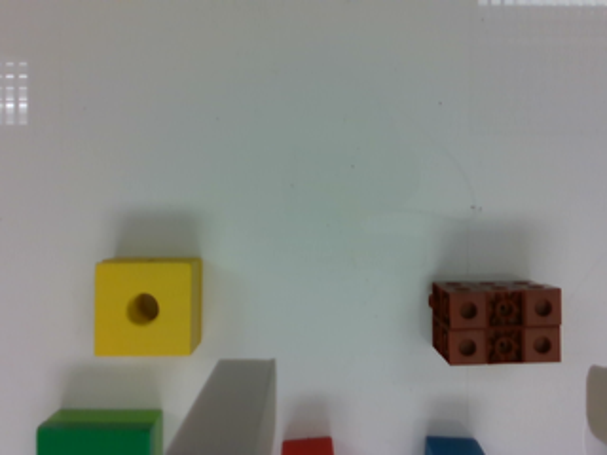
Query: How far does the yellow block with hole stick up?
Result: 30 mm
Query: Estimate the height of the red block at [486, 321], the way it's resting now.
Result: 39 mm
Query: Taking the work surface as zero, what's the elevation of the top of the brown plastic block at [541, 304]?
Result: 38 mm
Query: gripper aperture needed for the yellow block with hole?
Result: 53 mm
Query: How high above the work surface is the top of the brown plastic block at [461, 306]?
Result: 39 mm
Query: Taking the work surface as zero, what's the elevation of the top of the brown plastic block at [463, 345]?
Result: 38 mm
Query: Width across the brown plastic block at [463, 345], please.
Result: 19 mm
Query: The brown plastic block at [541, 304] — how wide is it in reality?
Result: 19 mm
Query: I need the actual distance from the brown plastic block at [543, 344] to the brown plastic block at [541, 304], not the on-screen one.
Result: 21 mm
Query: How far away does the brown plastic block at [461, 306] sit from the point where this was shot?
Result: 297 mm
